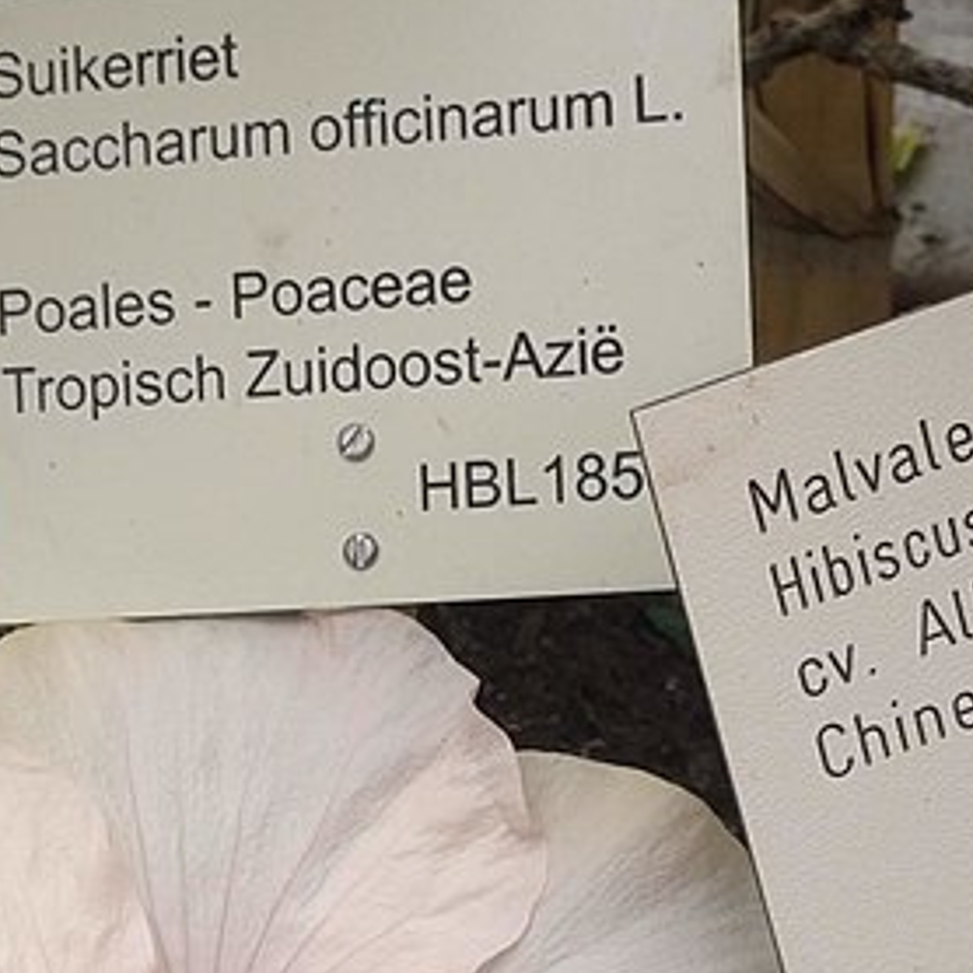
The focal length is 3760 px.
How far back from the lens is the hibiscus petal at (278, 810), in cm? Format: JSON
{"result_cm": 41.8}

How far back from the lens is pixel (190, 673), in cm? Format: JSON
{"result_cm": 42.4}

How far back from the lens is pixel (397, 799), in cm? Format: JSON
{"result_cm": 41.5}

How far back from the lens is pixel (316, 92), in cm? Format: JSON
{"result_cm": 42.7}

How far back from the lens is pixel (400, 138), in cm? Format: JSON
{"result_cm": 42.7}

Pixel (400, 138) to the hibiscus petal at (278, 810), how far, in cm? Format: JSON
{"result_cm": 7.8}

